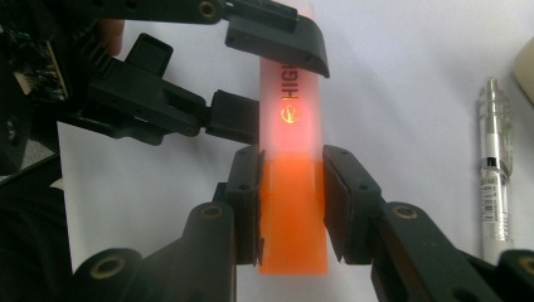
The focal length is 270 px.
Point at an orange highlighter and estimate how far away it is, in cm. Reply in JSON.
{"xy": [291, 224], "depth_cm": 7.8}
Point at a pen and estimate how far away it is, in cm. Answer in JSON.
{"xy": [494, 102], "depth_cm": 15.7}
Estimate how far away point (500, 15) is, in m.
0.185
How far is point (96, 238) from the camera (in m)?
0.168
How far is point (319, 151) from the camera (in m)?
0.087
